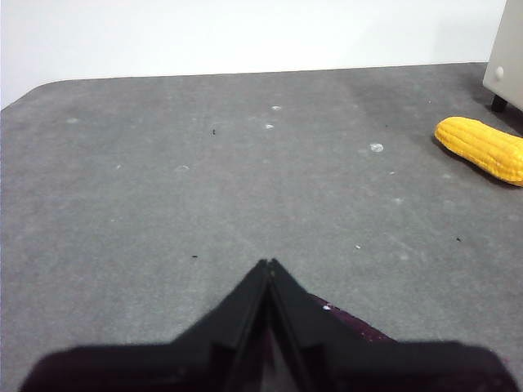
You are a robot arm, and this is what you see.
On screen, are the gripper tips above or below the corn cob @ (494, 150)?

below

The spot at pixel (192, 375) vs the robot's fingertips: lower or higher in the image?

lower

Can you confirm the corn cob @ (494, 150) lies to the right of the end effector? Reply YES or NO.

YES

